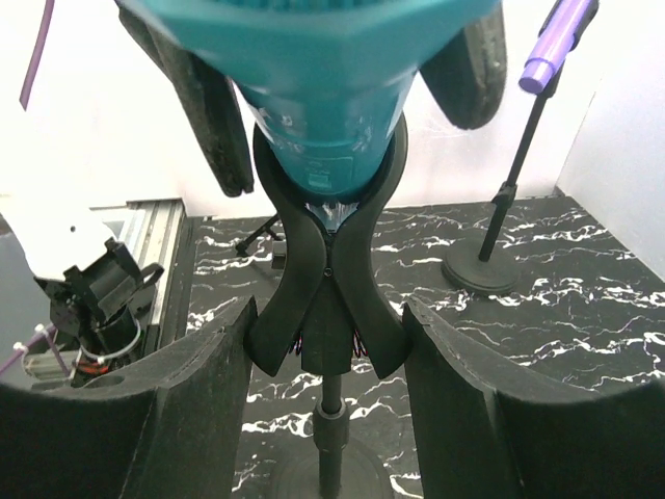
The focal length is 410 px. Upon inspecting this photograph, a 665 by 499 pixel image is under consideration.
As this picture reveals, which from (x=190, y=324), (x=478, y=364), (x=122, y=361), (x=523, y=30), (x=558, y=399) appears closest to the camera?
(x=558, y=399)

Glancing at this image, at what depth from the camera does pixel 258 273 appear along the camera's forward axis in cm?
60.0

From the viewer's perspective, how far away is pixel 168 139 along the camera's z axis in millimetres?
655

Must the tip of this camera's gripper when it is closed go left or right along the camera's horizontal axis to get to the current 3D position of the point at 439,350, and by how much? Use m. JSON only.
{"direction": "right", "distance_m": 0.027}

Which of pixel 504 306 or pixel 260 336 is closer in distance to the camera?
pixel 260 336

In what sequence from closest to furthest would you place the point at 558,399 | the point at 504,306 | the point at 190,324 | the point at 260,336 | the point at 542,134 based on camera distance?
the point at 558,399 < the point at 260,336 < the point at 190,324 < the point at 504,306 < the point at 542,134

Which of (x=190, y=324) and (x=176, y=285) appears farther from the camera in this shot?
(x=176, y=285)

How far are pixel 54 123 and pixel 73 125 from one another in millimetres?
25

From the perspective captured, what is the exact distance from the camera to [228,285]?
1.901 feet

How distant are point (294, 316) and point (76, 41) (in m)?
0.626

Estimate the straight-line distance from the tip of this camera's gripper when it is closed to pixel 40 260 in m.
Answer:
0.345

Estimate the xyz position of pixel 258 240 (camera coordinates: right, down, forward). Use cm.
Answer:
(-12.0, -2.1, 65.7)

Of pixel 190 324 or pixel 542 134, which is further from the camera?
pixel 542 134

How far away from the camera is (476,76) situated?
0.201 feet

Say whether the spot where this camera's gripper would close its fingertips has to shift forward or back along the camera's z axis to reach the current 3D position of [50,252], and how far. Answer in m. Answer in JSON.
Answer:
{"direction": "forward", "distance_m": 0.216}

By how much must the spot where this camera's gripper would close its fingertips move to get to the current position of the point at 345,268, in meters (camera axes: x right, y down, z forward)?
(0.005, -0.016, -0.036)

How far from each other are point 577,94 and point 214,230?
0.678 metres

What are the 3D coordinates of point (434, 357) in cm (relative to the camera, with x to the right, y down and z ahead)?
(2.5, 2.6, 10.1)

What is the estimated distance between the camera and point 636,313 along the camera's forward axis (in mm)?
565

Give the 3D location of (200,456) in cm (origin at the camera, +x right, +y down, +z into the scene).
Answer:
(-2.8, 4.3, 8.6)

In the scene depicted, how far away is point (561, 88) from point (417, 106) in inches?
10.35

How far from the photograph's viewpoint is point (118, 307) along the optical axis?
0.422 meters

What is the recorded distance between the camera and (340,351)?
0.121 meters

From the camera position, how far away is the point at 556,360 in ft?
1.644

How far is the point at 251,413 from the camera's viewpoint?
0.435 m

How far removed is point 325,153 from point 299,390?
42.0 centimetres

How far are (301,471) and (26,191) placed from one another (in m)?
0.352
